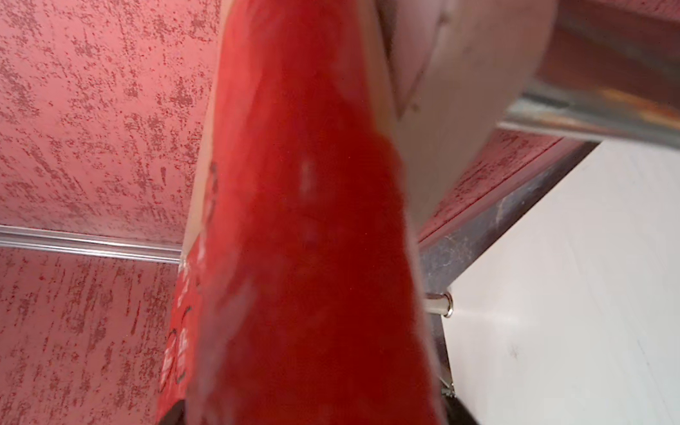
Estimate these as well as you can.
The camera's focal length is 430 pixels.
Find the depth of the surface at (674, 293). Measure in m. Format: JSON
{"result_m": 0.318}
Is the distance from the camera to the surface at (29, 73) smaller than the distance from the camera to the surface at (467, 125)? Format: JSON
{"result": false}
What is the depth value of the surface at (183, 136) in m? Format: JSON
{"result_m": 0.524}
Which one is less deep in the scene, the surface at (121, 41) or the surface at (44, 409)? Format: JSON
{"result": "surface at (121, 41)"}
